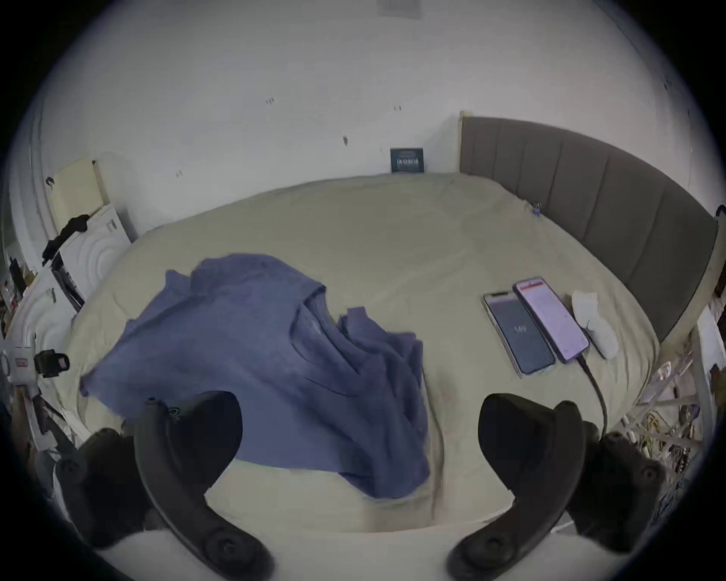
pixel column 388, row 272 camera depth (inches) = 15
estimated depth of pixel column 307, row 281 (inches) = 14
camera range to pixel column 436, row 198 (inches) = 24
